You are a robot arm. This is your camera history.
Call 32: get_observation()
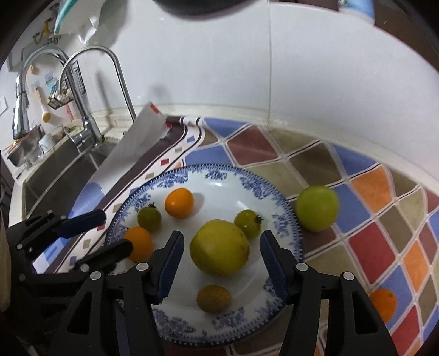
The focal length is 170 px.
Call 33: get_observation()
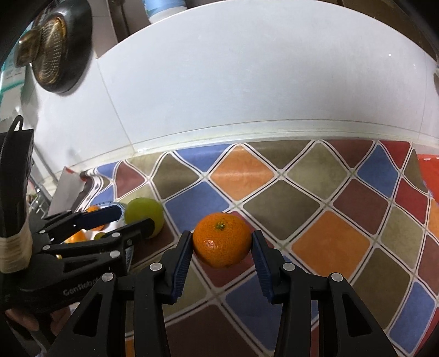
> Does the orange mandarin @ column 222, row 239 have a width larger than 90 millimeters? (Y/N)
N.
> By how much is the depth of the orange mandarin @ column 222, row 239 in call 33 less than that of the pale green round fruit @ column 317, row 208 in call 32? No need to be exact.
43 millimeters.
